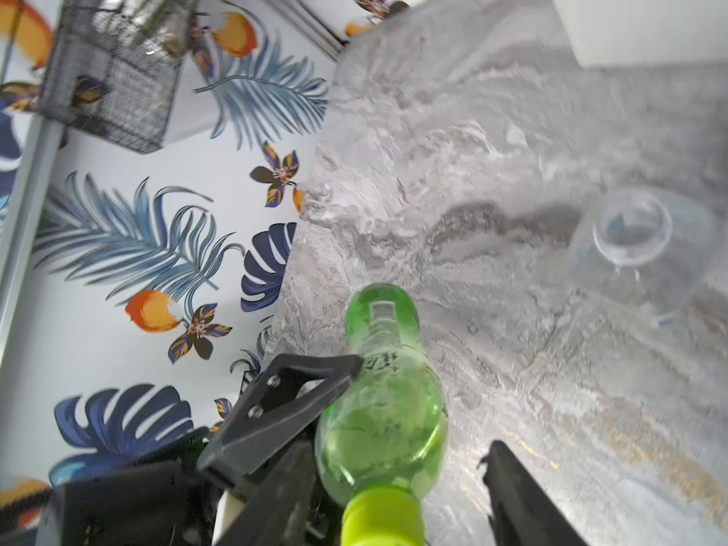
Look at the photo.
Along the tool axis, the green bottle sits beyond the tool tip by 47mm.
